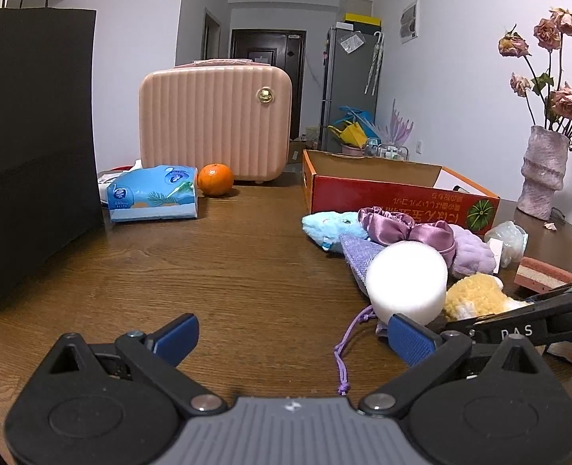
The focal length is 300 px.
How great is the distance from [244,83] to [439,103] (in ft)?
4.996

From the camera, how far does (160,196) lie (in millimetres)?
381

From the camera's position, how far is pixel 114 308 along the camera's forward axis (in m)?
0.229

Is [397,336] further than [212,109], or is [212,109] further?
[212,109]

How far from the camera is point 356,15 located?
8.277 ft

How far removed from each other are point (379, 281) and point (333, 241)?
0.132 metres

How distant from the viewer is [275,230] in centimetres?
39.6

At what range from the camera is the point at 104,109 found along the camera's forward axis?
93.18 inches

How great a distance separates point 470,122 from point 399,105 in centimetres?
109.2

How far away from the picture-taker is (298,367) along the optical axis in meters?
0.192

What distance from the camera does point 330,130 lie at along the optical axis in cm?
285.9

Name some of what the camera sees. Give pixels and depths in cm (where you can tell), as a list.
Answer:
- black paper bag (33, 156)
- foam cylinder (407, 281): 18.5 cm
- vase (541, 172): 52.6 cm
- tissue pack (152, 193): 37.8 cm
- pink case (214, 124): 51.8 cm

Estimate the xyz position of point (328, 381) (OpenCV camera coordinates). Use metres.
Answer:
(0.028, 0.100, 0.181)

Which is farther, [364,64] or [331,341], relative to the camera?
[364,64]

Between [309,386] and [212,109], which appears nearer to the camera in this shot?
[309,386]

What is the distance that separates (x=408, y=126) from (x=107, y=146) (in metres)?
2.775

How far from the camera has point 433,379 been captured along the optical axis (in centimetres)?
6.5

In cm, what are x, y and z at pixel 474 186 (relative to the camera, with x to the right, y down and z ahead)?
(35.5, -9.0, 47.7)
